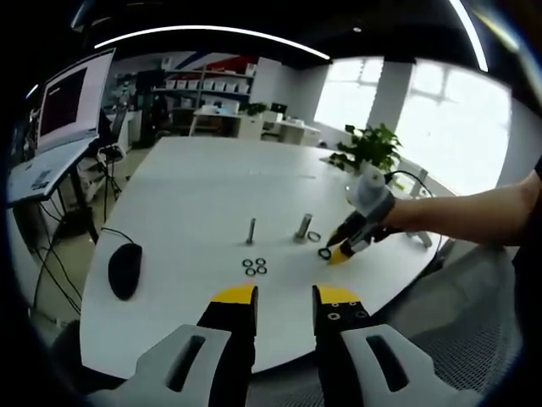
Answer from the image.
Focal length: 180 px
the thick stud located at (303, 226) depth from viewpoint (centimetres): 37.9
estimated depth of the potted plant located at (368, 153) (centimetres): 92.0
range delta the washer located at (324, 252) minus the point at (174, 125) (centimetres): -365.9
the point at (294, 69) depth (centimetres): 457.0
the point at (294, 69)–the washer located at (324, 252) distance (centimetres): 620.5
